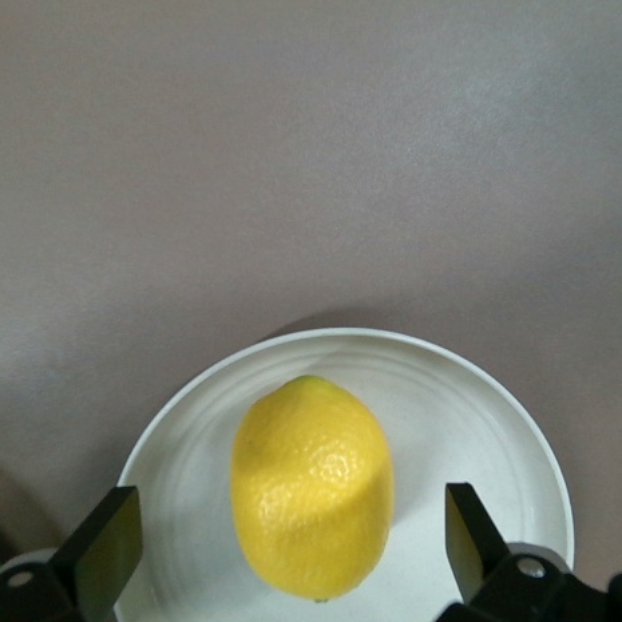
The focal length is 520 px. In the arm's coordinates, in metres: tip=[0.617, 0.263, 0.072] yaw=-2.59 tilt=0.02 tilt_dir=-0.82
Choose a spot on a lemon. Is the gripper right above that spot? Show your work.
Lemon: at (312, 467)
Spot straight below the gripper: (296, 473)
Error right in the image ≈ 0.006 m
Error up in the image ≈ 0.001 m
Image right, in the arm's axes = (cos(yaw), sin(yaw)) = (cos(-2.59), sin(-2.59)) = (-0.852, -0.524)
Image up, in the arm's axes = (-sin(yaw), cos(yaw)) = (0.524, -0.852)
Move = error right × image right + error up × image up = 0.006 × (-0.852, -0.524) + 0.001 × (0.524, -0.852) = (-0.005, -0.004) m
Goal = tip + move = (0.617, 0.263) + (-0.005, -0.004) = (0.612, 0.259) m
Length of the move = √((-0.005)² + (-0.004)²) = 0.006 m
Lined up (within 0.02 m)? 0.006 < 0.02, so yes
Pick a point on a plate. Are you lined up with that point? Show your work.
Plate: at (454, 427)
Spot straight below the gripper: (296, 473)
Error right in the image ≈ 0.068 m
Error up in the image ≈ -0.003 m
Image right, in the arm's axes = (cos(yaw), sin(yaw)) = (cos(-2.59), sin(-2.59)) = (-0.852, -0.524)
Image up, in the arm's axes = (-sin(yaw), cos(yaw)) = (0.524, -0.852)
Move = error right × image right + error up × image up = 0.068 × (-0.852, -0.524) + (-0.003) × (0.524, -0.852) = (-0.060, -0.033) m
Goal = tip + move = (0.617, 0.263) + (-0.060, -0.033) = (0.557, 0.230) m
Length of the move = √((-0.060)² + (-0.033)²) = 0.068 m
Lined up (within 0.02 m)? 0.068 ≥ 0.02, so no
